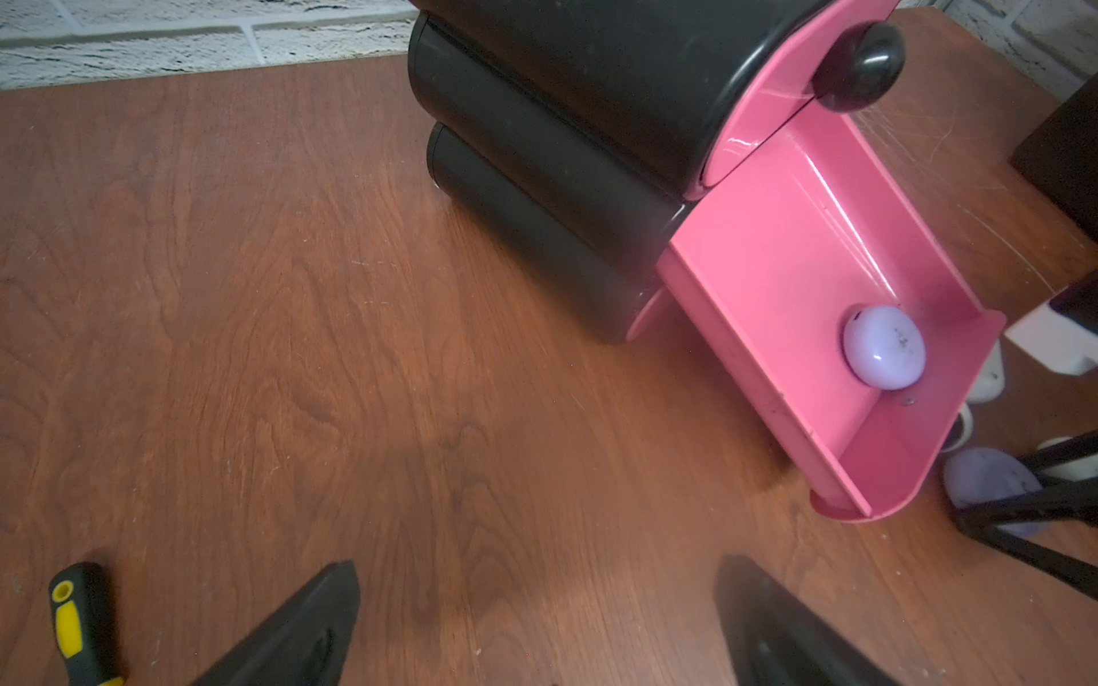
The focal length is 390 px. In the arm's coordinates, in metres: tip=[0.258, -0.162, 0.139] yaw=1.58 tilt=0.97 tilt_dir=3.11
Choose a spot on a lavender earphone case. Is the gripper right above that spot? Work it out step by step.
Lavender earphone case: pixel (884, 347)
Spot straight below the gripper: (526, 572)
Error right in the picture: about 0.205 m
Error up in the picture: about 0.106 m
Picture right, in the arm's axes = (cos(yaw), sin(yaw)) = (cos(1.58), sin(1.58)) = (-0.009, 1.000)
Picture up, in the arm's axes = (-sin(yaw), cos(yaw)) = (-1.000, -0.009)
Move = error right * picture right + error up * picture up = 0.205 * (-0.009, 1.000) + 0.106 * (-1.000, -0.009) = (-0.108, 0.204) m
Target = tip + move = (0.258, -0.162) + (-0.108, 0.204) = (0.150, 0.042) m
Length of the move = sqrt((-0.108)^2 + 0.204^2) = 0.231 m
Lined up (within 0.02 m)? 0.231 >= 0.02, so no
